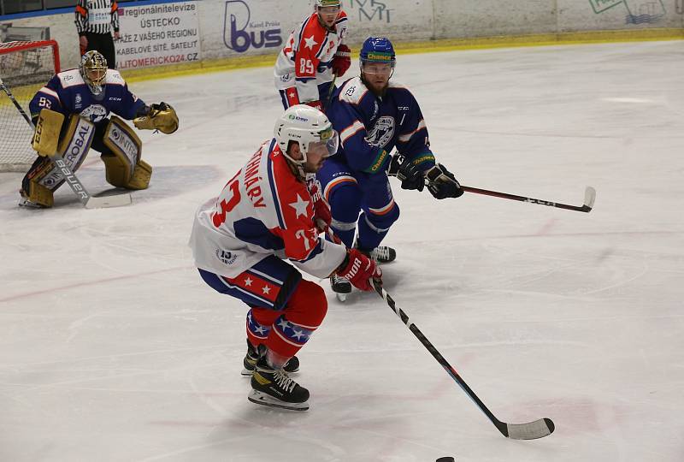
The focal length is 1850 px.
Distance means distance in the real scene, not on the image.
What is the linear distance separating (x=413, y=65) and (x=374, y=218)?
13268 mm

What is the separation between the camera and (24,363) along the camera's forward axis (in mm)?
6187

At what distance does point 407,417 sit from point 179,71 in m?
16.1

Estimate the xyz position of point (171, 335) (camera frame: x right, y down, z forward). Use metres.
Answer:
(-0.61, 0.37, 6.55)

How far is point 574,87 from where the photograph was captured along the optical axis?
16.4 metres

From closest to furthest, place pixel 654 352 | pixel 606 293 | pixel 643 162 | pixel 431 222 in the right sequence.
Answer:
1. pixel 654 352
2. pixel 606 293
3. pixel 431 222
4. pixel 643 162

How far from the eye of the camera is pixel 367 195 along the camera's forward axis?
7.39 meters

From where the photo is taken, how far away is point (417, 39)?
23156 mm

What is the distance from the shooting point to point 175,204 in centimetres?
1034

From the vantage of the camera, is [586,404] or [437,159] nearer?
[586,404]

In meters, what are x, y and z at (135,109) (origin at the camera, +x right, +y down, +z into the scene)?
(-1.21, -0.71, 10.83)

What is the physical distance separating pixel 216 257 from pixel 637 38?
1754 centimetres

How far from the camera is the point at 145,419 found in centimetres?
527

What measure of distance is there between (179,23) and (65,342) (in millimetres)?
14317

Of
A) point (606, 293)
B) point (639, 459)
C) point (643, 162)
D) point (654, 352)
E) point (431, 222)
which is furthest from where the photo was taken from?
point (643, 162)

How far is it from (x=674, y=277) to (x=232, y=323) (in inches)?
69.5

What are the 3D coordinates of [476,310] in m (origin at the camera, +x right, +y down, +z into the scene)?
(0.50, 0.29, 6.80)

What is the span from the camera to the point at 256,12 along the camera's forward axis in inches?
854

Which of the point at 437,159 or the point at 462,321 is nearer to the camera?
the point at 462,321

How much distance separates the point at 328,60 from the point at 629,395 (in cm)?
557

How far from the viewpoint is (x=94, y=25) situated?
15922 millimetres

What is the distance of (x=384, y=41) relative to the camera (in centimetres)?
700

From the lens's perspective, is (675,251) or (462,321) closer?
(462,321)
